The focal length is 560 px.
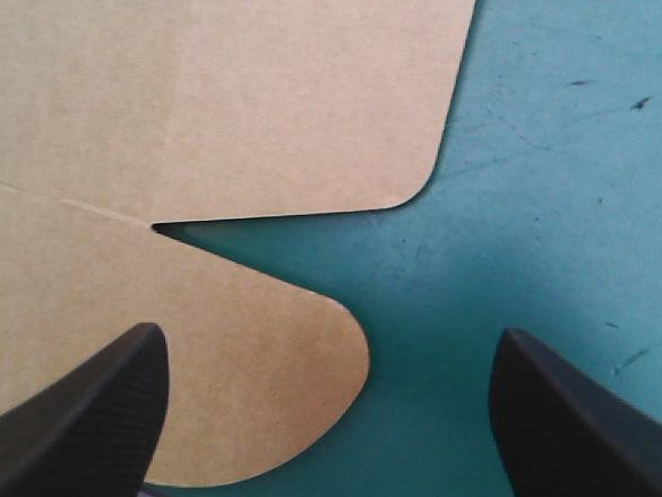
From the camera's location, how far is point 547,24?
0.577ft

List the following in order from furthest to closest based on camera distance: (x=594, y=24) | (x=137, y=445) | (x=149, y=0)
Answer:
(x=149, y=0), (x=594, y=24), (x=137, y=445)

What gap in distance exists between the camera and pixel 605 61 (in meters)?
0.171

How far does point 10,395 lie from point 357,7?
201mm

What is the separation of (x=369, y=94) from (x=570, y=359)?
4.18 inches

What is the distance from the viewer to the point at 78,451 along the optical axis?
84 millimetres

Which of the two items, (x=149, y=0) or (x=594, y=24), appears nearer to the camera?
(x=594, y=24)

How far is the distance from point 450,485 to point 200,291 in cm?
10.7

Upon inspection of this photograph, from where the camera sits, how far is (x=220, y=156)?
0.204 m

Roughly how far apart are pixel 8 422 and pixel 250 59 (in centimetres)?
15.4

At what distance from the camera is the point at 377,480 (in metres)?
0.191

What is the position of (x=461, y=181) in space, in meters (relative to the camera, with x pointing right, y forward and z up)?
(0.043, 0.184, 0.022)

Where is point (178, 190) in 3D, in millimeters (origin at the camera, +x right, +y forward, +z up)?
(-57, 209, 22)

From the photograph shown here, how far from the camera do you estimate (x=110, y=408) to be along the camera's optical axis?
94mm

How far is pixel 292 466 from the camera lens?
199 millimetres

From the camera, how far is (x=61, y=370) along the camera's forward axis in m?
0.222

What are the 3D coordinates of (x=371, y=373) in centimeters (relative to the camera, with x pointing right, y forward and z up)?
(1.4, 19.1, -4.2)

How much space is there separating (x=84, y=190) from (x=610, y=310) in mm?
192

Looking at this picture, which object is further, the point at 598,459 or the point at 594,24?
the point at 594,24

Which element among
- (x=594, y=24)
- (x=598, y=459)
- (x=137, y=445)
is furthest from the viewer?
(x=594, y=24)

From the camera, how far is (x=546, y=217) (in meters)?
0.176

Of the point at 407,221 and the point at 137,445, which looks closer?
the point at 137,445

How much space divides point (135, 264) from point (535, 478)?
16.0cm
